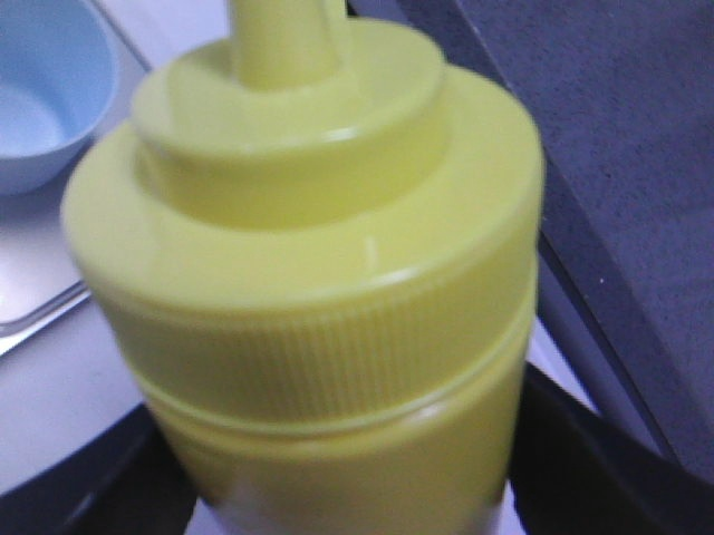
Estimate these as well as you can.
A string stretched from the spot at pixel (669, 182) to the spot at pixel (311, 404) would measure 46 cm.
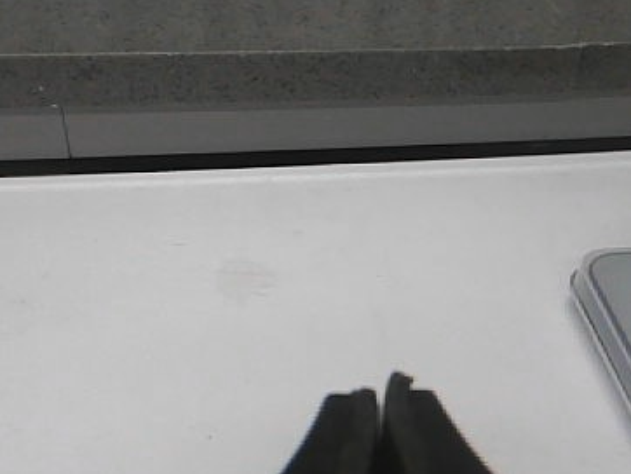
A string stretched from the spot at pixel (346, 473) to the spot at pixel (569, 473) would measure 37 cm.
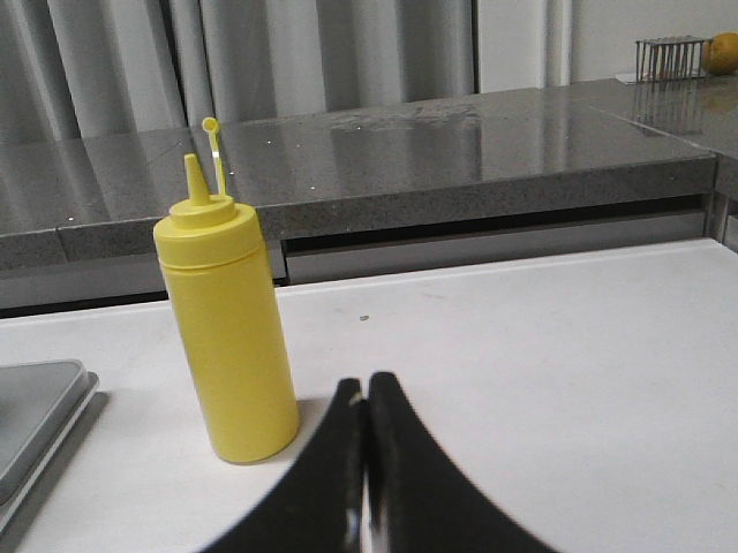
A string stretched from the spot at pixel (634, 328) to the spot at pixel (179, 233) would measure 37 cm.
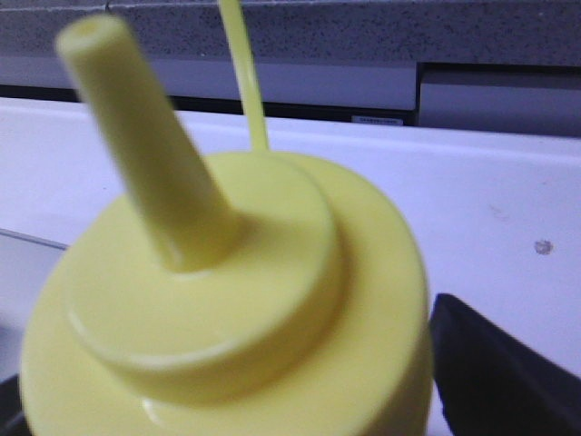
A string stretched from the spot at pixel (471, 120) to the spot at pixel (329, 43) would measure 11 cm.
